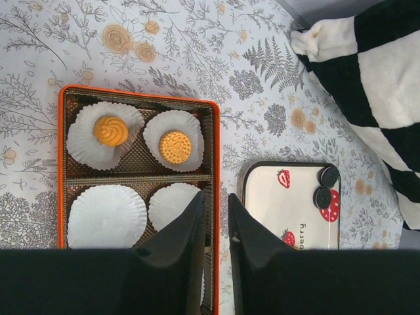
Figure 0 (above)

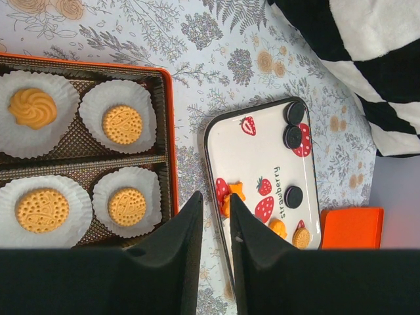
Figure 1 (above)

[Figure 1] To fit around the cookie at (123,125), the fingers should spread 1.9 in.
